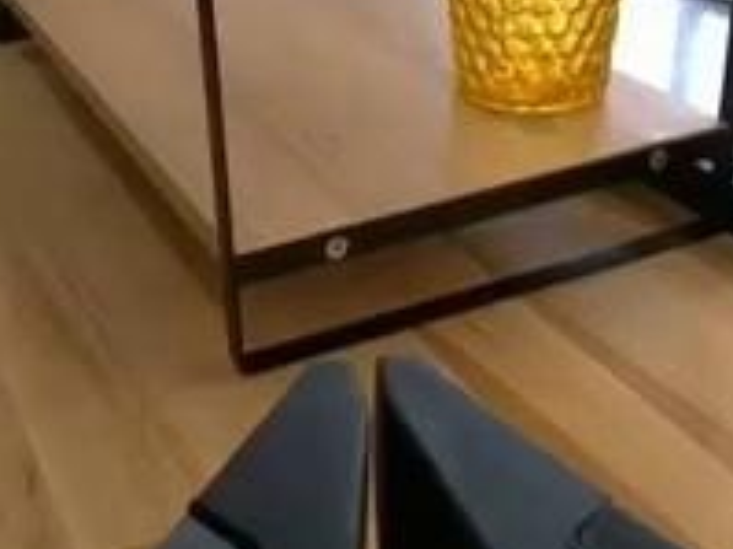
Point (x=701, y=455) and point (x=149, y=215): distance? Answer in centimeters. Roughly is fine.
The distance is about 25 cm.

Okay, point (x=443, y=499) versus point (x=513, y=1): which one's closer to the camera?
Point (x=443, y=499), by the look of it.

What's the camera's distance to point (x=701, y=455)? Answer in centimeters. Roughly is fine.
36 cm from the camera.

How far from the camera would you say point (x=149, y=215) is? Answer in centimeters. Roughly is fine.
The depth is 50 cm.

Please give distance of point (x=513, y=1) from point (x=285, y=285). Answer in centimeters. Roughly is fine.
Approximately 13 cm.

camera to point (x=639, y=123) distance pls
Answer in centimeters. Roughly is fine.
That's 45 cm.

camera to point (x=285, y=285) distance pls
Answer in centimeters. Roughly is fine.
Maybe 44 cm.

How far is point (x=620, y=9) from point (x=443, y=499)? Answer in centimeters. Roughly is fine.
It comes to 41 cm.

